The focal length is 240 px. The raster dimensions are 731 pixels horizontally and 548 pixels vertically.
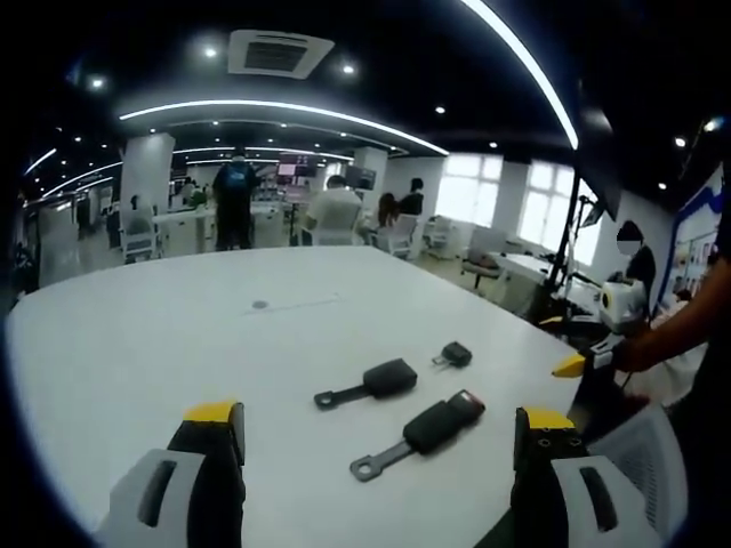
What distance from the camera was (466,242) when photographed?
4.856 metres

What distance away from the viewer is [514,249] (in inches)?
160.75

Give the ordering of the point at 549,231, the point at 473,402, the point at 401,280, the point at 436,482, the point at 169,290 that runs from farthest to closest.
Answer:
the point at 549,231, the point at 401,280, the point at 169,290, the point at 473,402, the point at 436,482

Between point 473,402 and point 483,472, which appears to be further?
point 473,402

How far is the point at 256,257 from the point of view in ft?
2.928

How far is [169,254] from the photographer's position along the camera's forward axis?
231.0cm

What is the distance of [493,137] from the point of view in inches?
145.77

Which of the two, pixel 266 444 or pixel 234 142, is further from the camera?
pixel 234 142

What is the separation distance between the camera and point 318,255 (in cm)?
103.0

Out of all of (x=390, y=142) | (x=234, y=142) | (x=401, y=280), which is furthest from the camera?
(x=390, y=142)

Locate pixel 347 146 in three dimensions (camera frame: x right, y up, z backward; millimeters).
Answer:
(-764, 4172, -5871)

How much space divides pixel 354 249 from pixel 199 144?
5.802 metres

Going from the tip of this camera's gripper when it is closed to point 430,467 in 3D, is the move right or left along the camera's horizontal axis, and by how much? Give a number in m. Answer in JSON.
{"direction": "right", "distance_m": 0.062}

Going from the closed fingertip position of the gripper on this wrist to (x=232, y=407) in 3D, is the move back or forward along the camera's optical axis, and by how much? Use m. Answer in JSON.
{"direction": "back", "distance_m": 0.030}

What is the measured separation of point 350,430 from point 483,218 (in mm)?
5584

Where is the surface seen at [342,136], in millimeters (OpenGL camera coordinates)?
(-855, 4126, -5289)

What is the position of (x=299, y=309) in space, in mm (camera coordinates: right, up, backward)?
(-175, -35, -547)

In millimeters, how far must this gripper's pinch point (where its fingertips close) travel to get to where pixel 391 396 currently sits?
244

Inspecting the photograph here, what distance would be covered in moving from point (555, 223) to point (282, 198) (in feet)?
16.366

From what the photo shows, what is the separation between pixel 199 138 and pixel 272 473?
21.147 feet

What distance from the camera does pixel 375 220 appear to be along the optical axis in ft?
13.349

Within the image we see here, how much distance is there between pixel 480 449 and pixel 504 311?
0.584 m

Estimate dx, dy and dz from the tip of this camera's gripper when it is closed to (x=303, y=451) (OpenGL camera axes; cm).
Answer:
(-8.6, -12.3, -11.4)

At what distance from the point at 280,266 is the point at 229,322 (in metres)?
0.413

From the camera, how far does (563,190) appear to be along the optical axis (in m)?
3.389

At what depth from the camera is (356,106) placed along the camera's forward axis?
377.5cm

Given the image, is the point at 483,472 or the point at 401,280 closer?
the point at 483,472
